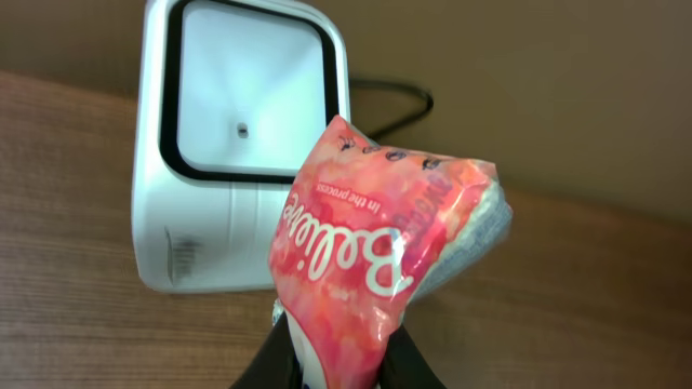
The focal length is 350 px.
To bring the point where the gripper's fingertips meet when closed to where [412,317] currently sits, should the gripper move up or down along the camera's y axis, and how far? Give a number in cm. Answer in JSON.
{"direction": "down", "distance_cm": 3.9}

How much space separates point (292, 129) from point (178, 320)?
0.103 m

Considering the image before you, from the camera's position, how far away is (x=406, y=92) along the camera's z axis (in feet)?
0.794

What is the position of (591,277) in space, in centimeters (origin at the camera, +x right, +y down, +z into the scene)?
(20.8, 7.0, 29.0)

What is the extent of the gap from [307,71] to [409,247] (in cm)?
12.3

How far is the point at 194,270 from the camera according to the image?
0.150m

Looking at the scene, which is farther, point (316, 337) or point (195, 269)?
point (195, 269)

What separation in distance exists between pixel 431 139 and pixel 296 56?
15.1 cm

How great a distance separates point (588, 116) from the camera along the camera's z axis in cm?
26.6

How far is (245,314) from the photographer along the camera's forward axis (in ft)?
0.570

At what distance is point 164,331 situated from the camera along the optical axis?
0.517 ft

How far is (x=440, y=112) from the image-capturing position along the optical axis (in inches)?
10.17

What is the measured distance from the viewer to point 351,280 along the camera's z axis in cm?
6.9

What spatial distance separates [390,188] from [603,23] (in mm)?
217

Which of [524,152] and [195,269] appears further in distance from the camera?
[524,152]

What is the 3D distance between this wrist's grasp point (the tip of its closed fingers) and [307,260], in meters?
0.028

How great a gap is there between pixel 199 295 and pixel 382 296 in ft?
0.439

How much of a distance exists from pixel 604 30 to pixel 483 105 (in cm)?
7.9

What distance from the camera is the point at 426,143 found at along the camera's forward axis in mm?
283

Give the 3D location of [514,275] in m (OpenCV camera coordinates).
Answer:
(0.127, 0.060, 0.257)

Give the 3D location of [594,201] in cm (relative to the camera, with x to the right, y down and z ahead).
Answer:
(25.9, 0.8, 35.7)

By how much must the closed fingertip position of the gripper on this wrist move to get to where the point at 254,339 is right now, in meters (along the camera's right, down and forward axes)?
(-0.042, 0.036, 0.075)

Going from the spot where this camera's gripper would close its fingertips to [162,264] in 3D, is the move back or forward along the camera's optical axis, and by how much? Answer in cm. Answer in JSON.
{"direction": "forward", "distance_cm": 4.7}

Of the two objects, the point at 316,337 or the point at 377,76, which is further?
the point at 377,76

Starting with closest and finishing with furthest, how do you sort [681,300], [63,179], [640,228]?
[63,179] < [681,300] < [640,228]

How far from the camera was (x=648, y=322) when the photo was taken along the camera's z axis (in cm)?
28.6

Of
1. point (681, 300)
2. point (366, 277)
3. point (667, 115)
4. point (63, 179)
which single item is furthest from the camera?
point (681, 300)
